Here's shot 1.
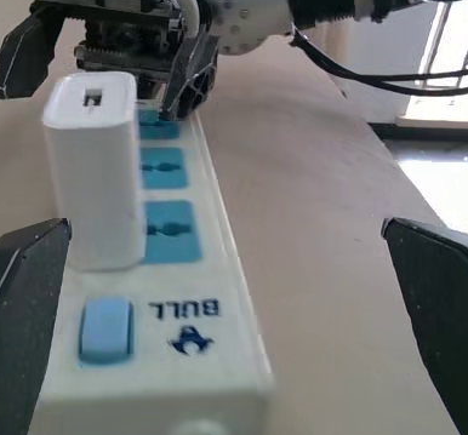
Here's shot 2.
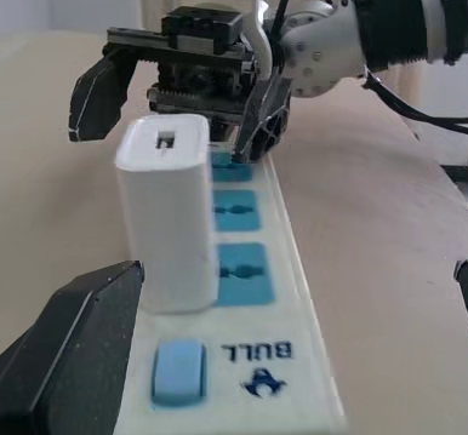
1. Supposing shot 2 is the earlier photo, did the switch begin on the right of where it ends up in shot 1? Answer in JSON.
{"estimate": "yes"}
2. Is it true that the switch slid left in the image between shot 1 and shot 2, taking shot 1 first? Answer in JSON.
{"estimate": "no"}
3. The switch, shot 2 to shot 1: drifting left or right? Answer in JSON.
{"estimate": "left"}
